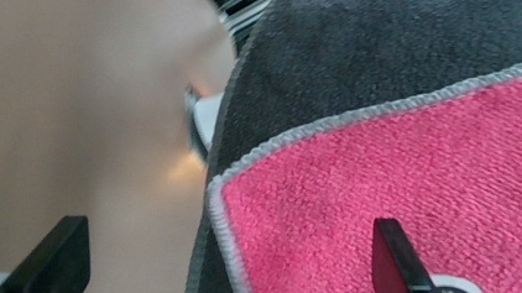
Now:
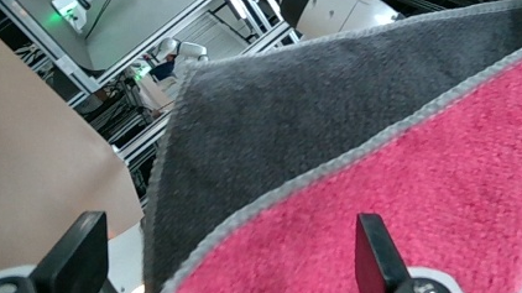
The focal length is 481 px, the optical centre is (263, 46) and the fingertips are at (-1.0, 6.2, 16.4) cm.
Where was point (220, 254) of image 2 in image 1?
[270, 162]
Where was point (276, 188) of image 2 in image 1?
[337, 114]
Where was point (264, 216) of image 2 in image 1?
[318, 138]
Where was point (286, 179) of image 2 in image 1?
[350, 106]
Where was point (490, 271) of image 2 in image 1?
out of view
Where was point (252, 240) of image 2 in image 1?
[304, 157]
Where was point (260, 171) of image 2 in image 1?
[329, 90]
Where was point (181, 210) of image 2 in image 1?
[250, 110]
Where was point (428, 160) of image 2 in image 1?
[506, 120]
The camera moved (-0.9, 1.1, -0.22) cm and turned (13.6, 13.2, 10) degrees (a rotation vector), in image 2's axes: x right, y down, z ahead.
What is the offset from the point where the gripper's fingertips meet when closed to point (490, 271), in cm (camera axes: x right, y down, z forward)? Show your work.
Same point in image 1: out of view, so can't triangulate
Estimated depth: about 17.4 cm
Right of the camera: about 8.3 cm
Down from the camera: about 8.3 cm
From the fingertips = (right, down, depth) - fingertips = (8.3, 8.3, 17.4) - (-1.0, 6.2, 16.4) = (9.3, 2.1, 1.0) cm
Between the fingers? no
